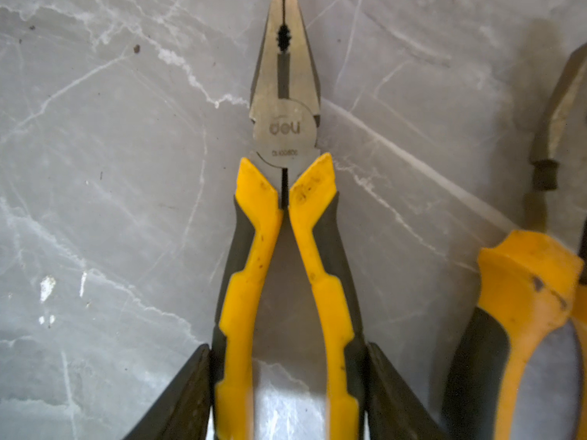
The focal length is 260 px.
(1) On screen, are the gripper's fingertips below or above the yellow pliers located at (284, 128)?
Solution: Below
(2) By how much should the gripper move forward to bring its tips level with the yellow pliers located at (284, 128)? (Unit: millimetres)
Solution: 25
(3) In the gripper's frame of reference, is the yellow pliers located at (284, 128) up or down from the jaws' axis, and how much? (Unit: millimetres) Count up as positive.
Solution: 72
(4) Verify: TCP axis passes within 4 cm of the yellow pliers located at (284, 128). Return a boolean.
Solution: False
